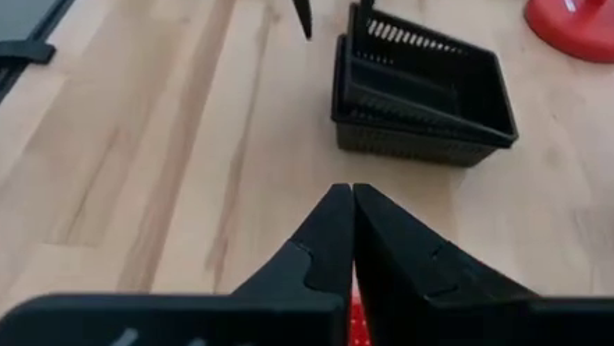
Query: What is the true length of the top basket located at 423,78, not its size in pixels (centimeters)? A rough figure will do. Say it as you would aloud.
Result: sixteen centimetres
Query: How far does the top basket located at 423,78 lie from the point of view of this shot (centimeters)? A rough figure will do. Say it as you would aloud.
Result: forty-five centimetres
